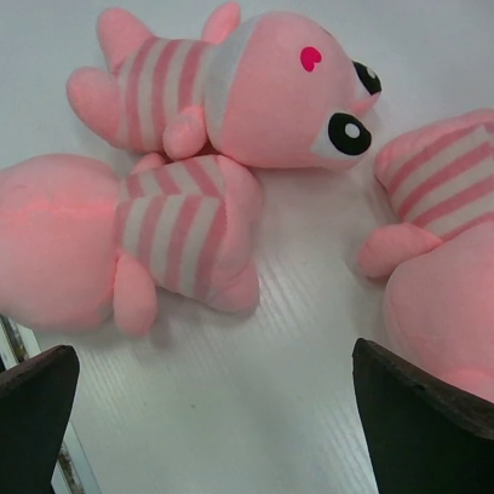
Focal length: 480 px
Question: fingers to the pink striped pig at (269, 91) how far
Answer: ~0.184 meters

